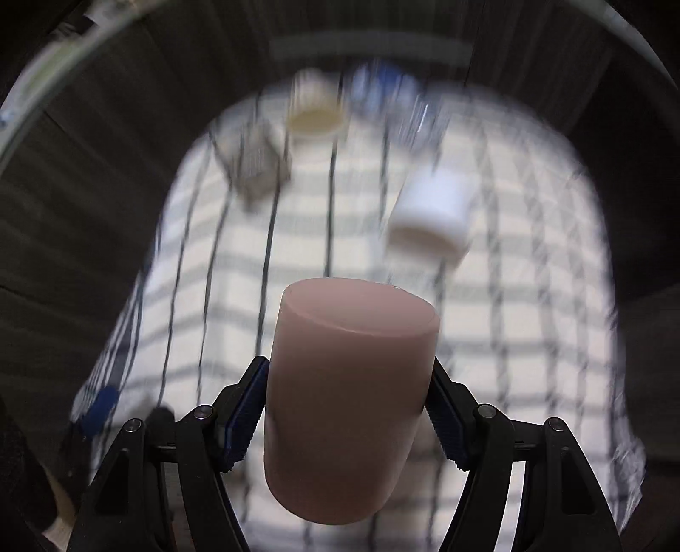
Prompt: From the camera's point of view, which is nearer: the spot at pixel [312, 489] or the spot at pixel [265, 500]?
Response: The spot at pixel [312, 489]

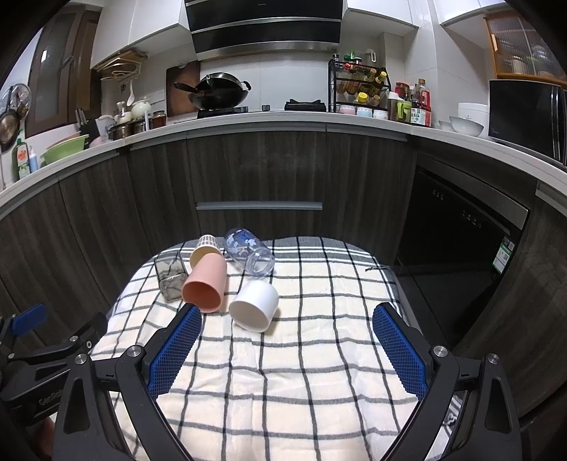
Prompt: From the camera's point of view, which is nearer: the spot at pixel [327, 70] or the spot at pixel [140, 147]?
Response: The spot at pixel [140, 147]

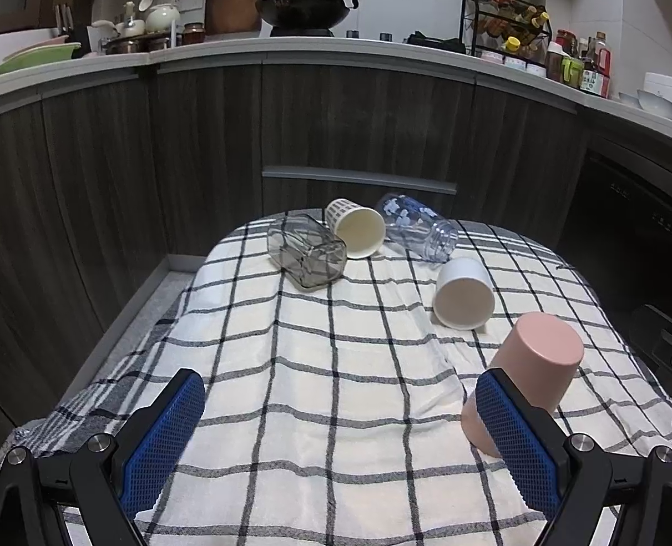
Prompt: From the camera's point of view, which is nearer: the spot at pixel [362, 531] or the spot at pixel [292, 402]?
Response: The spot at pixel [362, 531]

